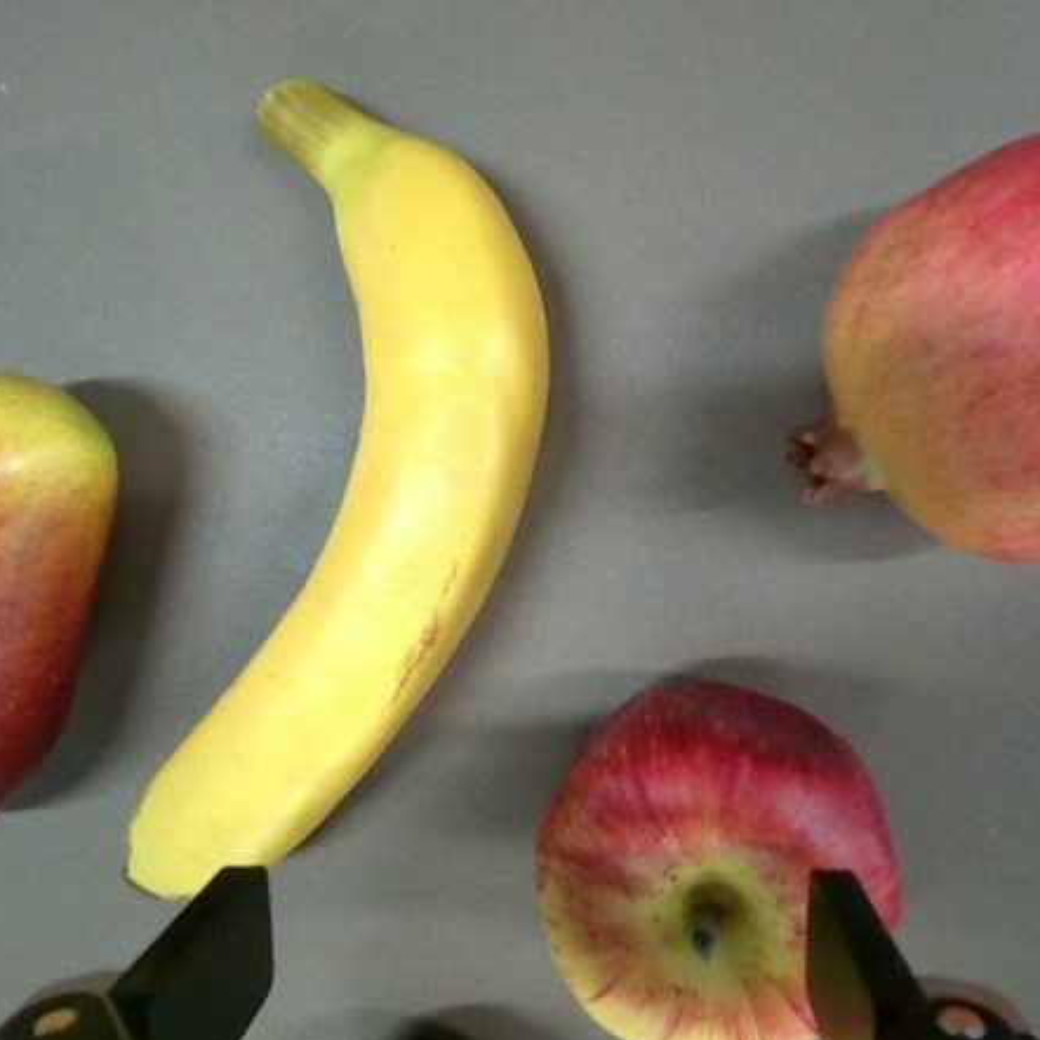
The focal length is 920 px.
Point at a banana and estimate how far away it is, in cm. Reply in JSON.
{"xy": [377, 622], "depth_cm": 18.7}
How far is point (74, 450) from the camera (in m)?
0.195
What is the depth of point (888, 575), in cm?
21.1
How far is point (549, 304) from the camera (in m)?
0.213
